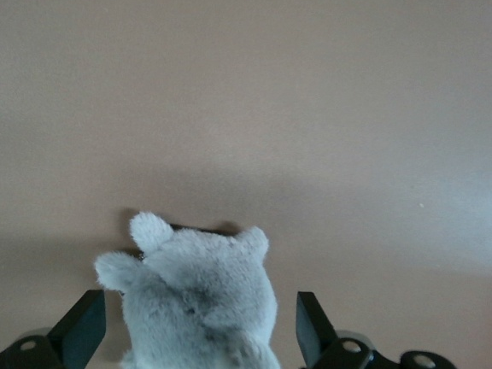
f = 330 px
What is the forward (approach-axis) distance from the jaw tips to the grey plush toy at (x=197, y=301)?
About 0.008 m along the axis.
